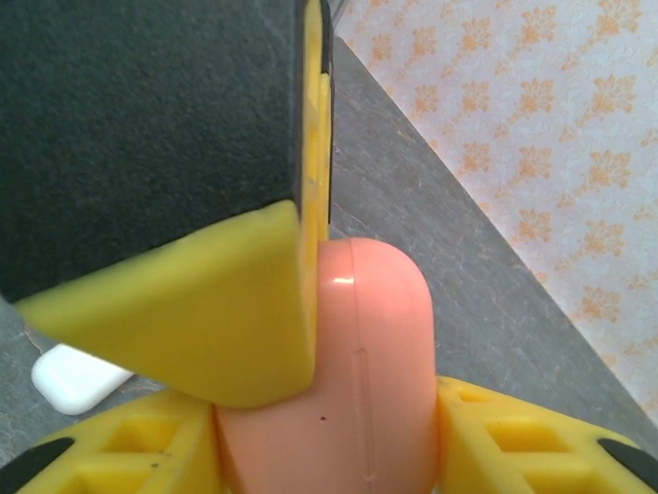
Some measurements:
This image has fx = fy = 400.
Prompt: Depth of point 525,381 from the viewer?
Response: 45.3 cm

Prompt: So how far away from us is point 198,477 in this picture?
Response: 6.5 cm

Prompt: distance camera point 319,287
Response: 6.9 cm

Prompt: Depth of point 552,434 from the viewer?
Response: 6.7 cm

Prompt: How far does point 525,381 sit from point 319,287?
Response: 46.7 cm

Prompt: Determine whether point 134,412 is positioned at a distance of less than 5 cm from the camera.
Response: No

